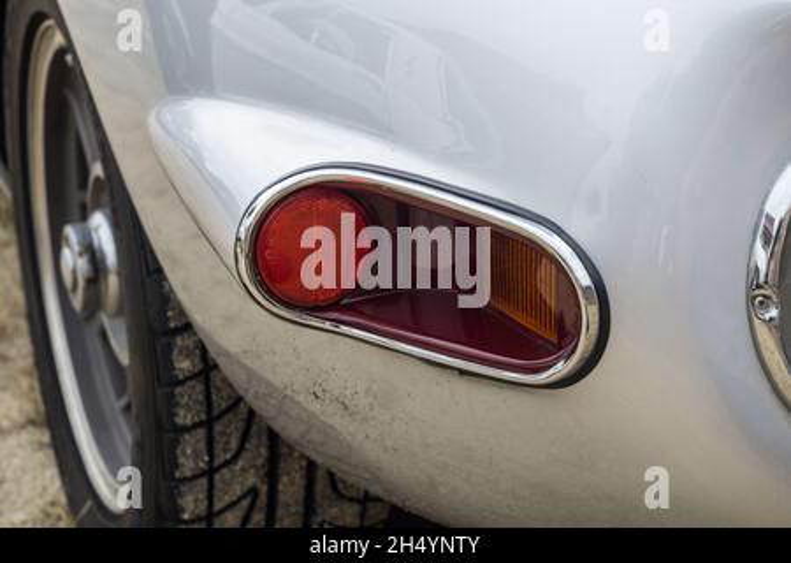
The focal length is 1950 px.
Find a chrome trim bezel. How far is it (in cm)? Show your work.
Location: (450, 204)
Opposite edges: (243, 219), (605, 324)
Span in pixels = sqrt((605 - 243)^2 + (324 - 219)^2) = 377 px
True span ≈ 21.9 cm
Depth = focal length * true span / span in pixels = 1950 * 21.9 / 377 = 113.3 cm
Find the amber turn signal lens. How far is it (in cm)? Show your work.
Location: (526, 285)
Opposite edges: (498, 233), (556, 343)
Span in pixels = sqrt((556 - 498)^2 + (343 - 233)^2) = 124 px
True span ≈ 7.4 cm
Depth = focal length * true span / span in pixels = 1950 * 7.4 / 124 = 116.4 cm
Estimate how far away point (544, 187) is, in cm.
111.4
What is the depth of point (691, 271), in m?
1.109
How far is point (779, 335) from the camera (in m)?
1.120
